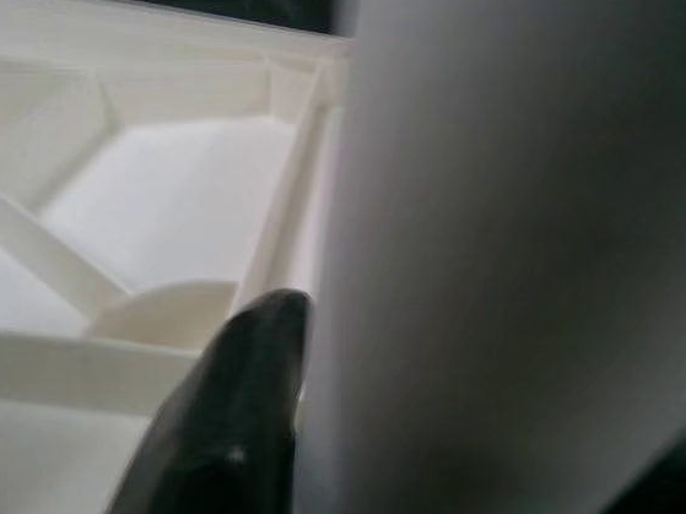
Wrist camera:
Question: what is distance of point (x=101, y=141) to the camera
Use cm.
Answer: 27 cm

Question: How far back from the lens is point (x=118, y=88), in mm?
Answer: 279 mm

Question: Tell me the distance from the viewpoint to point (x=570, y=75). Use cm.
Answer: 8 cm

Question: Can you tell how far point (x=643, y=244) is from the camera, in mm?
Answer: 77 mm

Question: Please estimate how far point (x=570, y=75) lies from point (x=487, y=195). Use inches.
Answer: 1 in

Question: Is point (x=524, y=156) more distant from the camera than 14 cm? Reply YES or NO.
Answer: NO

